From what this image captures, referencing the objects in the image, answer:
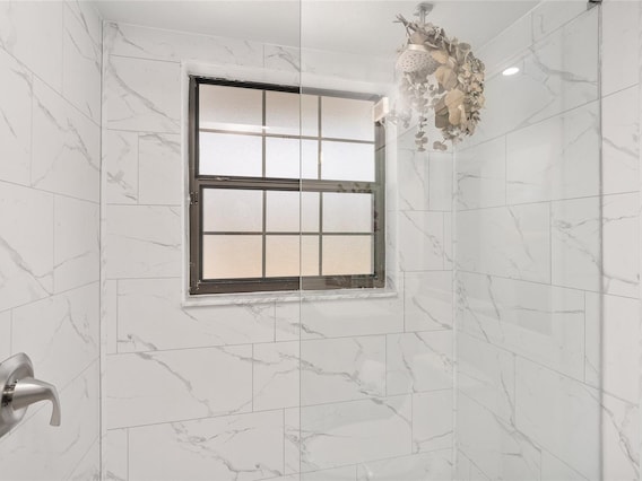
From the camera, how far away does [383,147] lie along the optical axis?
41.3 inches

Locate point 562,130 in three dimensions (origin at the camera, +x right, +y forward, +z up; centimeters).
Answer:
(73, 116, 33)

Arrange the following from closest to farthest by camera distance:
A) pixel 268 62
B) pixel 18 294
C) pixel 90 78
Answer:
pixel 18 294
pixel 90 78
pixel 268 62

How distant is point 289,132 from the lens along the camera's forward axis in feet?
6.32

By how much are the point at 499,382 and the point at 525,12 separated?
43.6 inches

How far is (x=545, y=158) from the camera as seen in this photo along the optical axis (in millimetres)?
1157

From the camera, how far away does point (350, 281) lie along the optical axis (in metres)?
1.05

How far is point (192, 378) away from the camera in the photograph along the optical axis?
1671mm

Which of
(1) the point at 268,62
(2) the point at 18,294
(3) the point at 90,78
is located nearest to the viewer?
(2) the point at 18,294

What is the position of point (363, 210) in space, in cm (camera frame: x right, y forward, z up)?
(12, 104, 8)

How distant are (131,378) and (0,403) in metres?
0.77

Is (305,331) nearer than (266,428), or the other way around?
(305,331)

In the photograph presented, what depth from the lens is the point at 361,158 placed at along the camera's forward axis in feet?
3.41

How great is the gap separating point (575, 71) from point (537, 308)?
0.73 meters

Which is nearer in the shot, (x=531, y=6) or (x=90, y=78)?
(x=531, y=6)

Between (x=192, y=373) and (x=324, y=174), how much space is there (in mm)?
1135

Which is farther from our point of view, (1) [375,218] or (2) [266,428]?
(2) [266,428]

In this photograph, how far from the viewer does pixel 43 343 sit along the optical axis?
1.13 meters

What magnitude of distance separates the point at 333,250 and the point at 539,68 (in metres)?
0.83

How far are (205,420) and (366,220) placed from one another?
3.99ft

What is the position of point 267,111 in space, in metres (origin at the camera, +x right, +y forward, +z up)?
(-0.27, 1.92, 0.64)

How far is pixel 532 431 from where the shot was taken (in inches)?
45.1

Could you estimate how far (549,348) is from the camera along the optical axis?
1.16m
